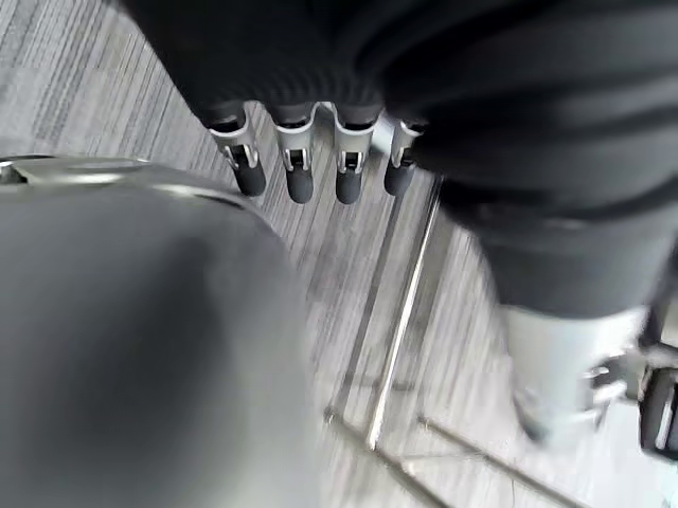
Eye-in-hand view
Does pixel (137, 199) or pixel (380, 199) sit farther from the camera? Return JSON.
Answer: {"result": "pixel (380, 199)"}
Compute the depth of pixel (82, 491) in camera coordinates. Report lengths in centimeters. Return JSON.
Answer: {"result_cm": 11.6}
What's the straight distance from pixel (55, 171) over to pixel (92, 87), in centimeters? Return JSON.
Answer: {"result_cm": 46.0}
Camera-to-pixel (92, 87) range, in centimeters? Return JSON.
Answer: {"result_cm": 48.7}
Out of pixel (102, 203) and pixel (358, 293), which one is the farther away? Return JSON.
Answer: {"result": "pixel (358, 293)"}
